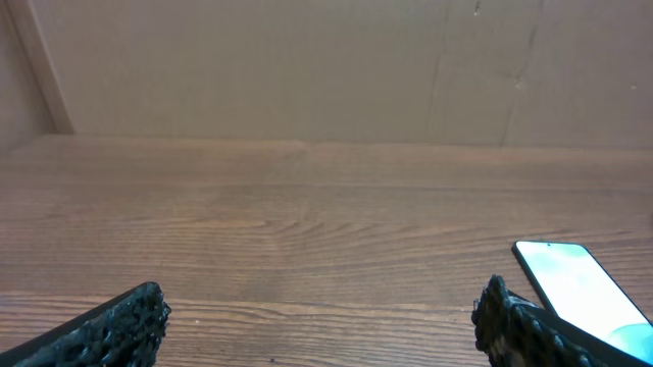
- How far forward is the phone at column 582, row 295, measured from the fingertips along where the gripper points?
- about 0.155 metres
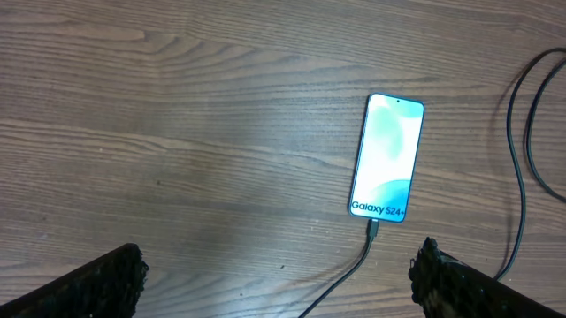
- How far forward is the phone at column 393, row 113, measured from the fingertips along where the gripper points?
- about 0.282 metres
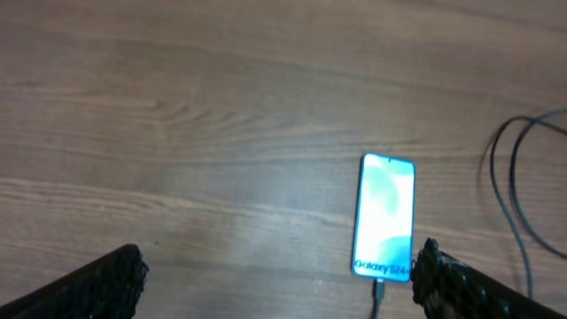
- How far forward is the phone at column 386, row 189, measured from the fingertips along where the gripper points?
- about 0.255 metres
